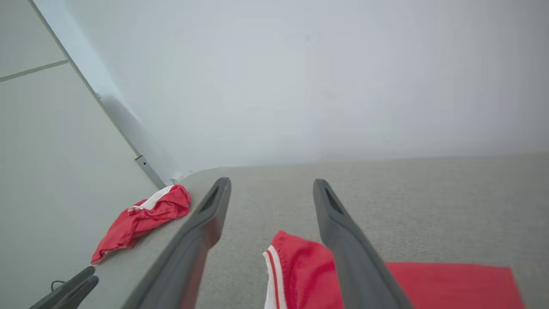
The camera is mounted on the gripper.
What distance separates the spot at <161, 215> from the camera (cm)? 43.6 cm
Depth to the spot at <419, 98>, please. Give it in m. 0.490 m
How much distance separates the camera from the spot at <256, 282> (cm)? 25.9 cm
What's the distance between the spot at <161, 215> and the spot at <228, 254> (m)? 0.206 m
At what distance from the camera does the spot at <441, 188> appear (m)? 0.280 m
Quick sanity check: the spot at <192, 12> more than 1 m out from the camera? no
